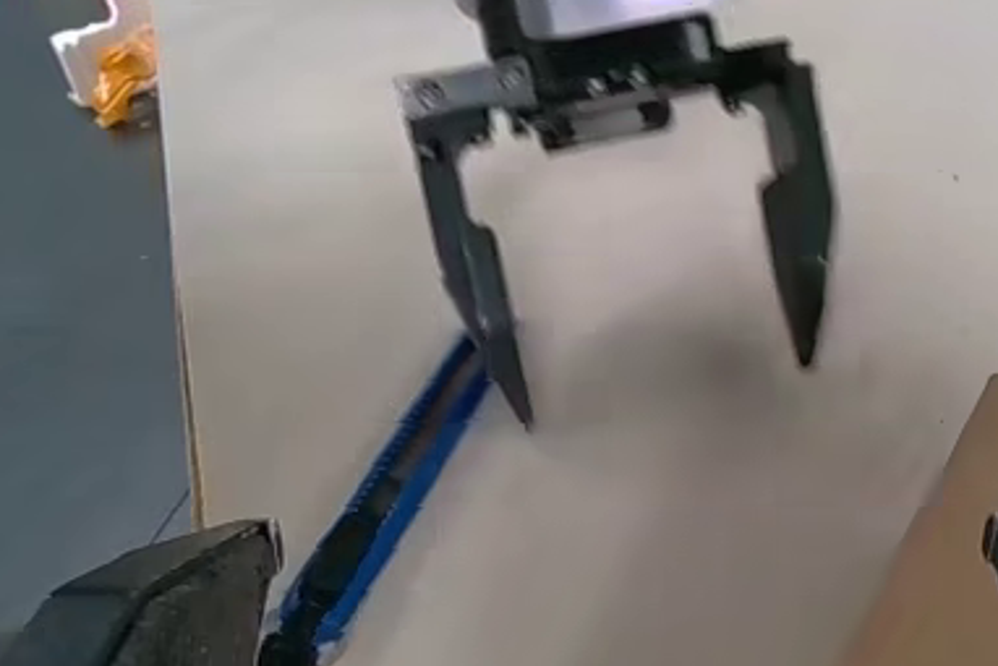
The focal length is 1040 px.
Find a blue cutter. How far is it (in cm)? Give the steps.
Location: (338, 575)
Opposite edges: (350, 501), (404, 532)
Size in pixels = √((404 - 350)² + (532 - 501)²) = 62 px
Real size ≈ 1.4 cm
Depth = focal length × real size / size in pixels = 1040 × 1.4 / 62 = 23.5 cm
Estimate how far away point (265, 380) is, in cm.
27.8
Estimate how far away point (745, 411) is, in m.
0.265
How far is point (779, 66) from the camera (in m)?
0.242
